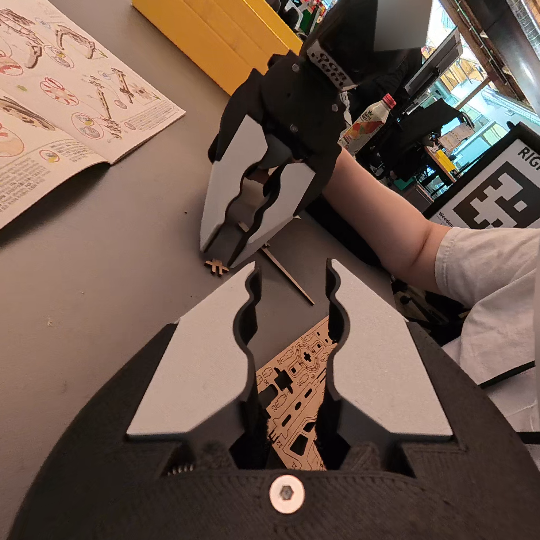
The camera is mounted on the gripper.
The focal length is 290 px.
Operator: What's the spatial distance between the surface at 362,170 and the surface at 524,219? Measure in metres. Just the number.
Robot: 0.53
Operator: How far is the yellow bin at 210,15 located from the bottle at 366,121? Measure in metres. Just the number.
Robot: 0.56
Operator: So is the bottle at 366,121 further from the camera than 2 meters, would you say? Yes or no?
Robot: no
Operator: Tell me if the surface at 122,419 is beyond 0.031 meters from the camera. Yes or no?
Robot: yes
